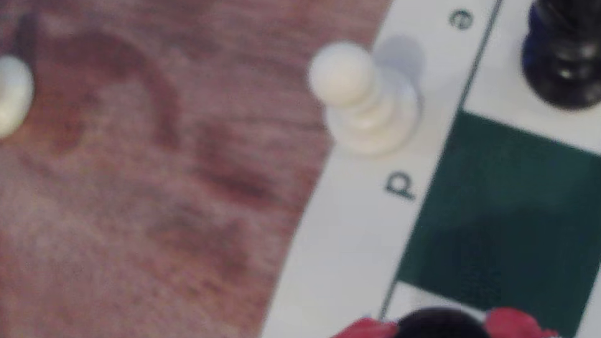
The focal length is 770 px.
Of the pair the spot at <454, 184> and the spot at <115, 229>, the one farther out is the spot at <115, 229>.
From the lens, the spot at <26, 7> is about 193mm away.
In the real scene, the spot at <134, 320> and the spot at <27, 76> are separated by 70mm, point to point.
In this image, the depth of the spot at <79, 303> is roughly 167mm.
